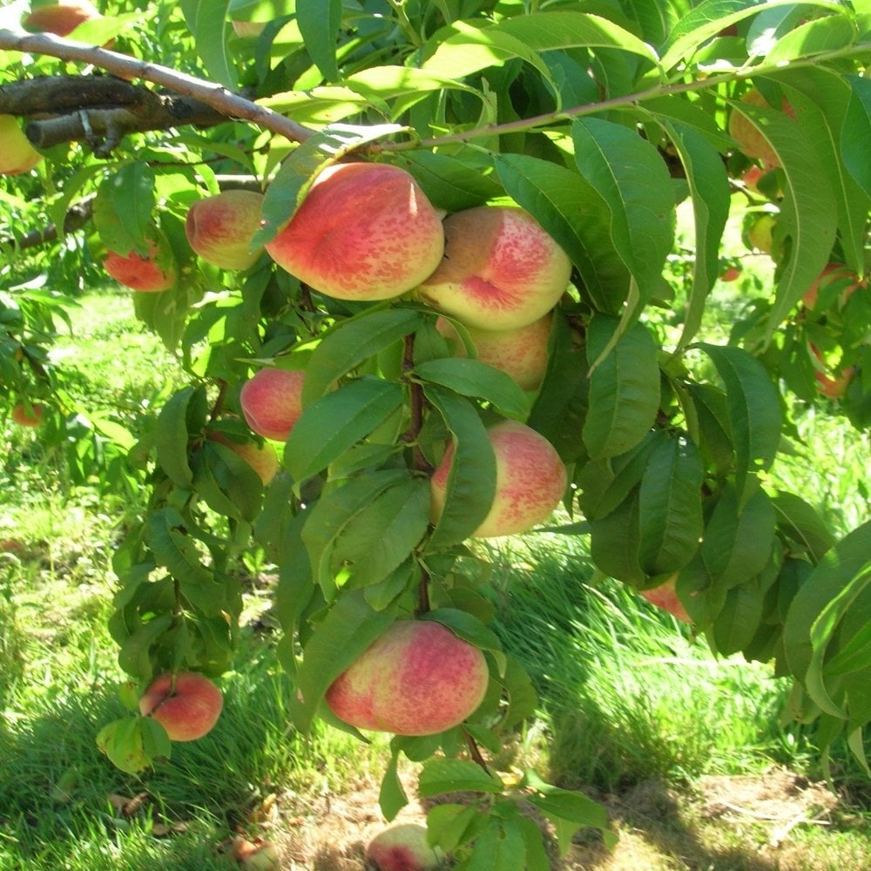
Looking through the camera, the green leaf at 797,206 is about 711 millimetres away.
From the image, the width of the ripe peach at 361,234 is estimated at 74 millimetres.
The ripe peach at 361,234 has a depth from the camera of 648 millimetres.
